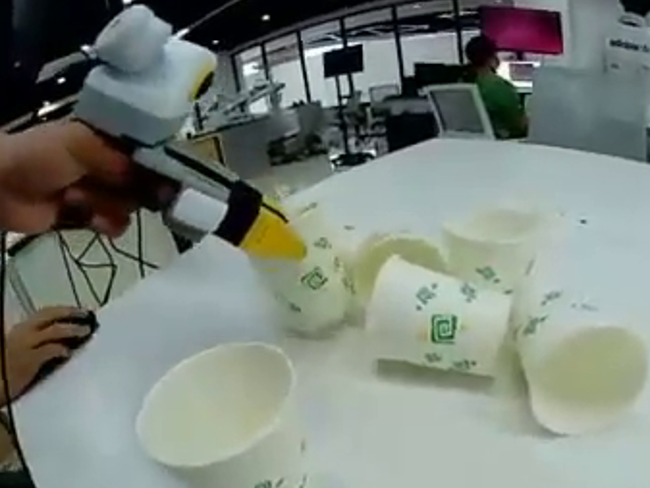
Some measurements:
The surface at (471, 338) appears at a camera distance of 8.7 in.
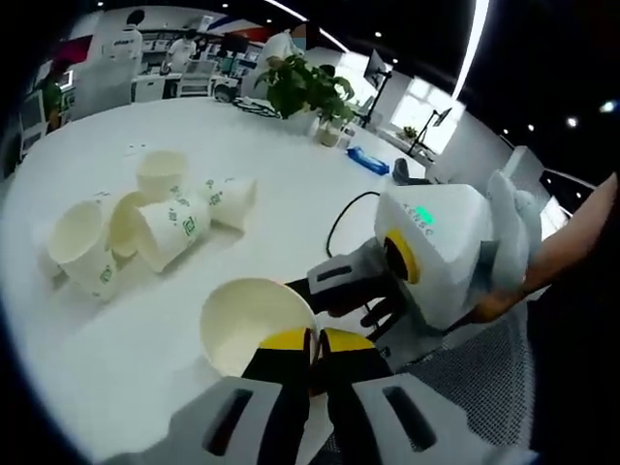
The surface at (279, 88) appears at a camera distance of 23.9 in.
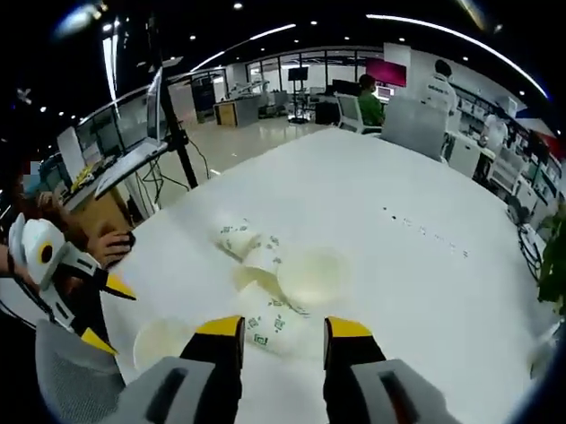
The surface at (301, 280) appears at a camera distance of 7.4 in.
